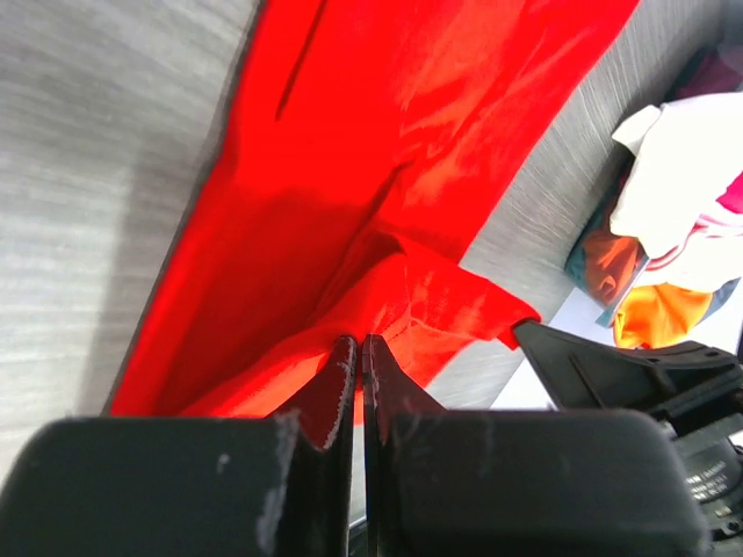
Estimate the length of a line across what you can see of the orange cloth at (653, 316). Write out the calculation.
True size ≈ 11.9 cm
Edges: (615, 316), (704, 316)
Apparent size = 704 - 615 = 89 px
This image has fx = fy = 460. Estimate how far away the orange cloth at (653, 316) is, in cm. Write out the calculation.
Distance = focal length · true size / apparent size = 460 · 11.9 / 89 = 61.5 cm
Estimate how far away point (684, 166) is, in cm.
44.3
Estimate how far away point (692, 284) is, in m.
0.552
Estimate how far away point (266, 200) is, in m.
0.187
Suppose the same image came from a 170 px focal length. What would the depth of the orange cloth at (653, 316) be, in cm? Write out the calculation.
Distance = focal length · true size / apparent size = 170 · 11.9 / 89 = 22.7 cm
